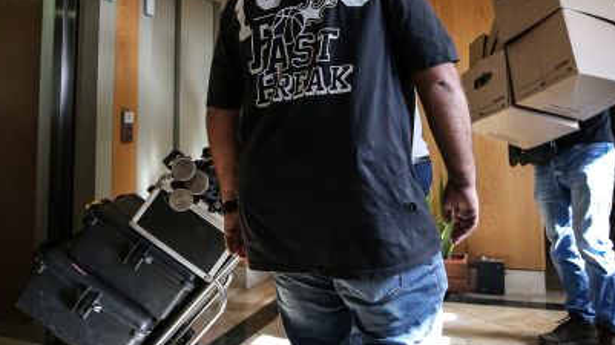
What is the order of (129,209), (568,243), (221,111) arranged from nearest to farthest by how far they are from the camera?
(221,111) → (129,209) → (568,243)

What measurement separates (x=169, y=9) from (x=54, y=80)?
1.17 m

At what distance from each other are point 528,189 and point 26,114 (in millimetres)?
3512

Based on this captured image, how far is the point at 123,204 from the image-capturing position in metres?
1.82

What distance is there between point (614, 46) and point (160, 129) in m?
2.73

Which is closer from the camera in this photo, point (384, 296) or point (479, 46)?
point (384, 296)

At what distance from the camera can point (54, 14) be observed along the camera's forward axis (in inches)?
107

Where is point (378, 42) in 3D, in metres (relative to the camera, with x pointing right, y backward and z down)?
(0.13, -0.91, -0.25)

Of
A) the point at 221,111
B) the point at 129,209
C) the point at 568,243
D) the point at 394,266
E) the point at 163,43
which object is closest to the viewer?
the point at 394,266

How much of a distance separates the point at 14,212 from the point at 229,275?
1.66 m

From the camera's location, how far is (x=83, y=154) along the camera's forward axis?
274cm

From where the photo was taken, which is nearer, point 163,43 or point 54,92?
point 54,92

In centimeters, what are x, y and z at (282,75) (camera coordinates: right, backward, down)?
(-5, -94, -19)

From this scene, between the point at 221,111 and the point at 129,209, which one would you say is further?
the point at 129,209

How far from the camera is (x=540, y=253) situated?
12.4 ft

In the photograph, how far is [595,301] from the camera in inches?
85.6

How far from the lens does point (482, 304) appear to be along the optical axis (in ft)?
10.9

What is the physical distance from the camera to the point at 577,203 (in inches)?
86.9

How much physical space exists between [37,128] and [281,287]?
7.44 feet

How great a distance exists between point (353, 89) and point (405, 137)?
141 mm

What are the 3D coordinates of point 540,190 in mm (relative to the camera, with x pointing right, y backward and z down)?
(1146, -2404, 86)

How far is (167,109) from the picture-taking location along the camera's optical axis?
3580mm

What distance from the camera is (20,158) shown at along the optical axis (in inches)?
109
